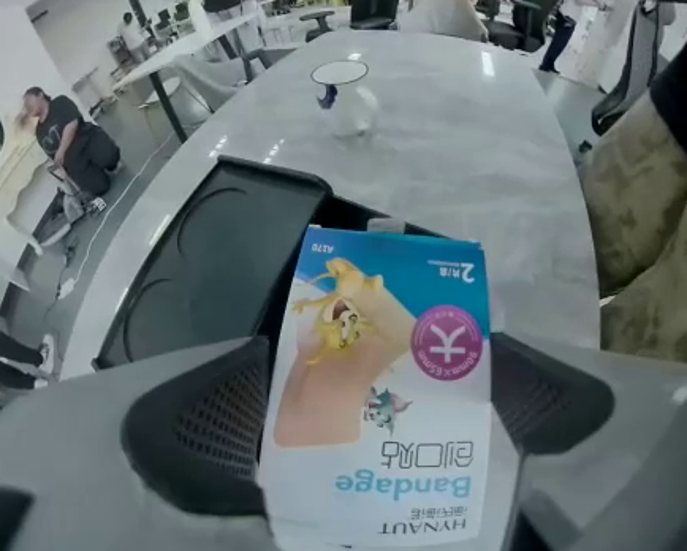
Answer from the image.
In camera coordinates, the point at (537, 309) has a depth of 7.9 inches.
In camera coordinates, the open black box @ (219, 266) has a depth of 7.9 inches.
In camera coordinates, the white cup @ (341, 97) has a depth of 9.8 inches.
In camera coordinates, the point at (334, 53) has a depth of 18.1 inches.
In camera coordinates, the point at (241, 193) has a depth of 8.7 inches.
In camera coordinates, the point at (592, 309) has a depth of 7.2 inches.
